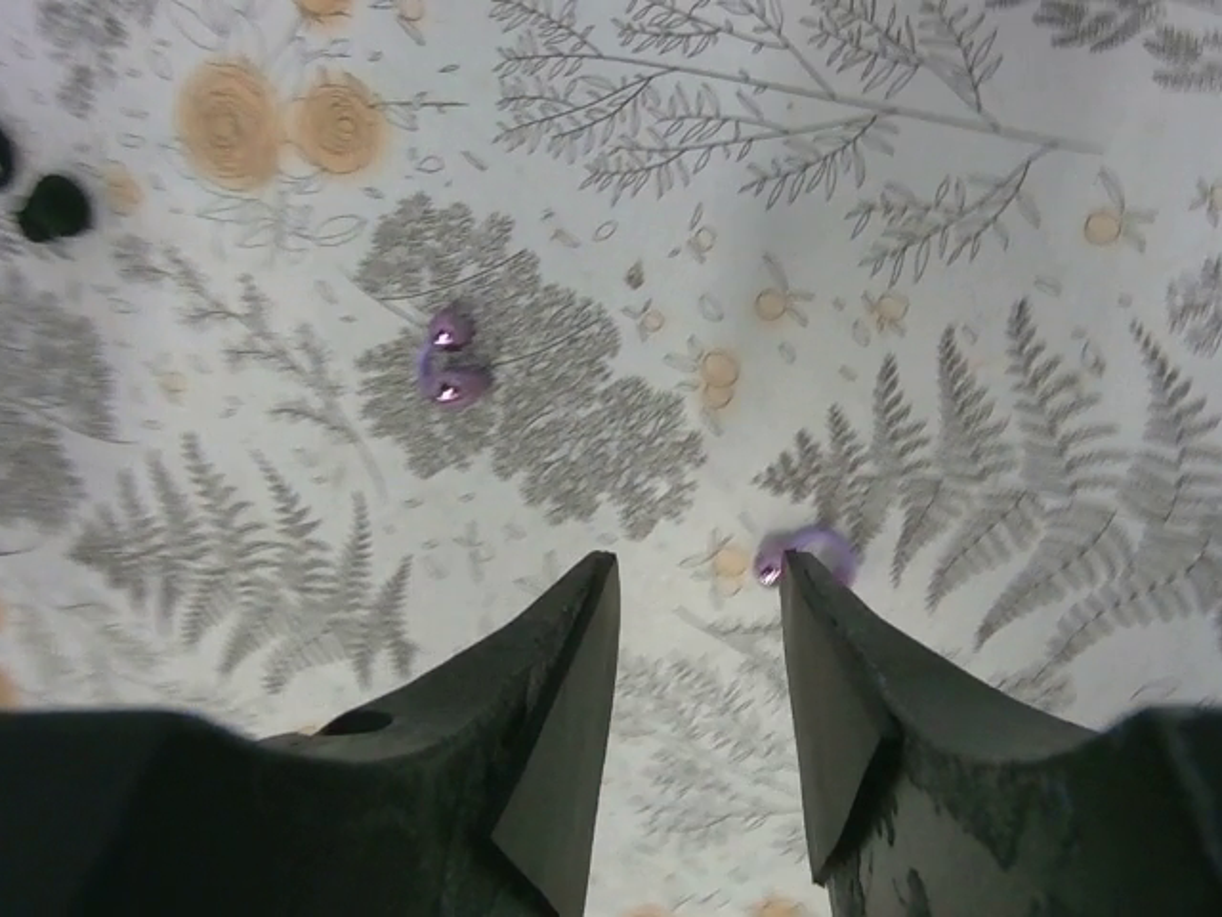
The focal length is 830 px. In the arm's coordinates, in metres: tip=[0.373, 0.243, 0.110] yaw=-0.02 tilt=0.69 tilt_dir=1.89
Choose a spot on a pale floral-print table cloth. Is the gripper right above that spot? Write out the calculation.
Pale floral-print table cloth: at (1001, 281)
Spot straight below the gripper: (792, 452)
Offset right in the picture ≈ 0.055 m
Offset up in the picture ≈ 0.049 m
Picture right, in the arm's axes = (cos(yaw), sin(yaw)) = (cos(-0.02), sin(-0.02)) = (1.000, -0.020)
Picture up, in the arm's axes = (-sin(yaw), cos(yaw)) = (0.020, 1.000)
Move = offset right × picture right + offset up × picture up = 0.055 × (1.000, -0.020) + 0.049 × (0.020, 1.000) = (0.056, 0.048) m
New position = tip + move = (0.373, 0.243) + (0.056, 0.048) = (0.429, 0.291) m
Length of the move = √(0.056² + 0.048²) = 0.074 m
Lined up (within 0.02 m)? 0.074 ≥ 0.02, so no
